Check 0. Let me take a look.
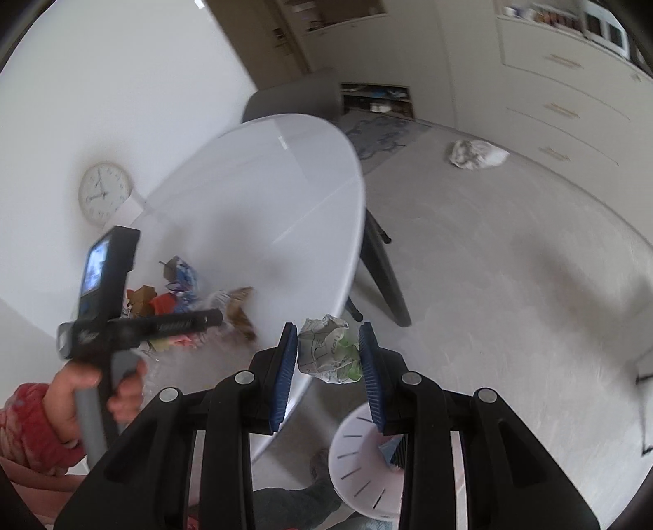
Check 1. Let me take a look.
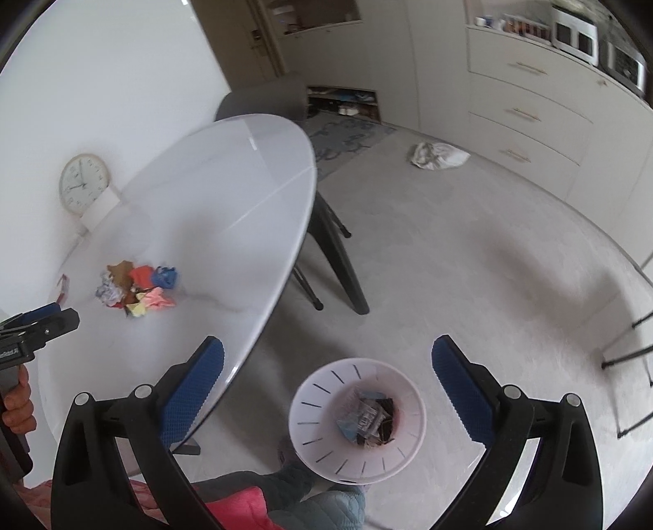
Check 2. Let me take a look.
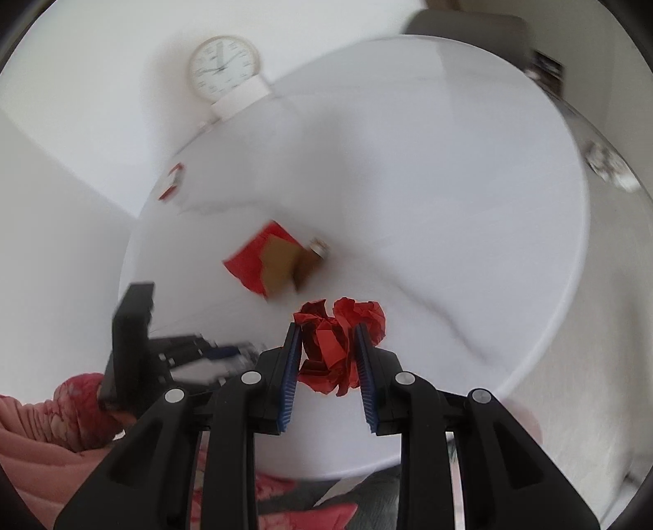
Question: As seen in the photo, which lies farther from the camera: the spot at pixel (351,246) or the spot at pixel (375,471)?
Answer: The spot at pixel (351,246).

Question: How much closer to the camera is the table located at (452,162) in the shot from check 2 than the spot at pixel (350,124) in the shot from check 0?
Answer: 179.6 cm.

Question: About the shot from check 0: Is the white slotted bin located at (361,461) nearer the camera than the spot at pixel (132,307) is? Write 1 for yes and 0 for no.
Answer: 0

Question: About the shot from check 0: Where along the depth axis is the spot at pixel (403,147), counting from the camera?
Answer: 161.9 cm.

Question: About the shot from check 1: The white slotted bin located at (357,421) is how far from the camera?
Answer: 53.7 cm.

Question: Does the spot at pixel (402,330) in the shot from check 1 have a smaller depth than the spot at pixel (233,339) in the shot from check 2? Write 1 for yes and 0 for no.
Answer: 0

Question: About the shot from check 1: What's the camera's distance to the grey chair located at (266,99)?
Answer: 77.3 cm.

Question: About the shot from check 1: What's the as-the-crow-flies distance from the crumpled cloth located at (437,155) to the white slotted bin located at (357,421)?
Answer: 152.7 cm.

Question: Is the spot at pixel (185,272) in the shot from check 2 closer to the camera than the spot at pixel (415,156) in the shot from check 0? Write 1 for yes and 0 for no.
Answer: 1

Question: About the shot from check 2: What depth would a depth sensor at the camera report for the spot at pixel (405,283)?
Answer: 26.5 cm.

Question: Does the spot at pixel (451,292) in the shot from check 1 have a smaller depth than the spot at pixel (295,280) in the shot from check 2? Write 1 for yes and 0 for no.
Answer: 0

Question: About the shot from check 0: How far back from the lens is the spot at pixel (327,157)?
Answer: 45.5 cm.

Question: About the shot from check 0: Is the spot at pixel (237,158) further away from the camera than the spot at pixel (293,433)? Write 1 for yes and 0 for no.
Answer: 0

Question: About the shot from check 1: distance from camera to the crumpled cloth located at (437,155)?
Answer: 140.8 cm.

